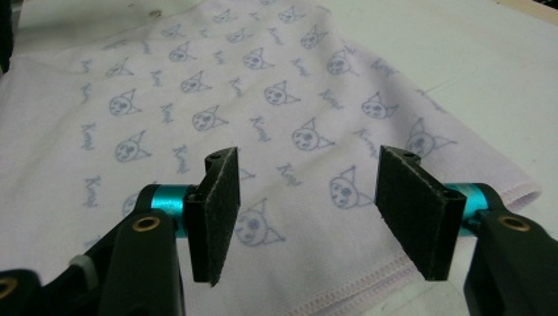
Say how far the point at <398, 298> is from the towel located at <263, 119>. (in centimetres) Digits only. 14.9
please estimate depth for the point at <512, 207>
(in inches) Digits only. 6.4
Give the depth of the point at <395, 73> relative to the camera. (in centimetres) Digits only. 22.8
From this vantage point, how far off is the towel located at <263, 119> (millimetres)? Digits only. 225
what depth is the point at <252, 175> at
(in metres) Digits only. 0.192
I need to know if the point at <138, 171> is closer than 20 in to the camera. yes
